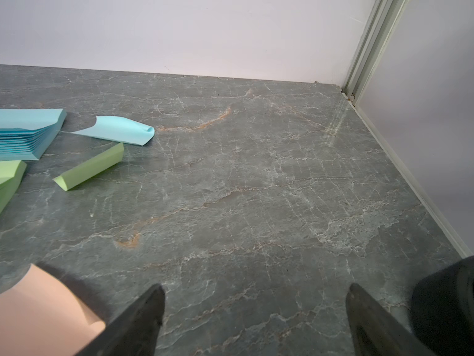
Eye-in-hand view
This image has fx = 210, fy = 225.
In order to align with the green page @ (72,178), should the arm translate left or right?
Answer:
left
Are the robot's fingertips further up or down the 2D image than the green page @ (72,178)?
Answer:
down
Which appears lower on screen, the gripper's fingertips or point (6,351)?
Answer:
point (6,351)
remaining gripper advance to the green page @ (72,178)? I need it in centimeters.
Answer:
approximately 11.3 cm
